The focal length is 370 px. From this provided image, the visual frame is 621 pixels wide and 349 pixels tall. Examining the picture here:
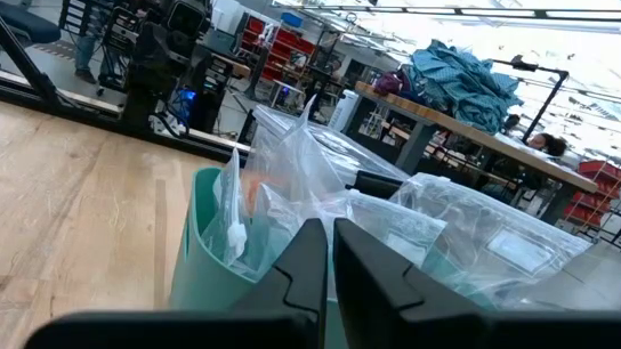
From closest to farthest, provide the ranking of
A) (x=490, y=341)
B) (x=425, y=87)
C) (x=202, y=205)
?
1. (x=490, y=341)
2. (x=202, y=205)
3. (x=425, y=87)

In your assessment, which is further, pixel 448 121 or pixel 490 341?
pixel 448 121

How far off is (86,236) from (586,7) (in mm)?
5703

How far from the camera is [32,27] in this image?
7.471 ft

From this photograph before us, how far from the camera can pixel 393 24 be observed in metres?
5.635

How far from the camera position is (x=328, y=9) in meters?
5.599

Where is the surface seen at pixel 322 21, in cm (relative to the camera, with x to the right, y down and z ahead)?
(17.7, -233.8, 564.8)

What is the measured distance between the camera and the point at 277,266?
72 mm

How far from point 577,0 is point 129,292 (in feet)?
18.547

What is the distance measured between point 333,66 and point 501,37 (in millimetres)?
2359

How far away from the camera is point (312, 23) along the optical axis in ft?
18.509

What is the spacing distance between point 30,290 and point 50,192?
169 mm

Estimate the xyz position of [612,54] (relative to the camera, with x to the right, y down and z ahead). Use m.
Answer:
(3.743, -1.495, 4.797)

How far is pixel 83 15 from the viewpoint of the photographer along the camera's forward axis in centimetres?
289.9

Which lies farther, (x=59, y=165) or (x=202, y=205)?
(x=59, y=165)

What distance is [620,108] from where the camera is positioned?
496.2 cm

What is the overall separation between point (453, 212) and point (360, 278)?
336 millimetres

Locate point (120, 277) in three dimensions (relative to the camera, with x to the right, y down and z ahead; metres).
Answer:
(-0.184, 0.100, 0.346)

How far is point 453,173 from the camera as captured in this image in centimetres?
261.7

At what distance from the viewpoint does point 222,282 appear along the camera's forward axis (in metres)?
0.221

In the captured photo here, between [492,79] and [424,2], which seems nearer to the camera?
[492,79]

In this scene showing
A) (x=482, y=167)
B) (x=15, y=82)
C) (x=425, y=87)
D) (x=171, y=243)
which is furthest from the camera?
(x=482, y=167)

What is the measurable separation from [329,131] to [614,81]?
5.839 meters
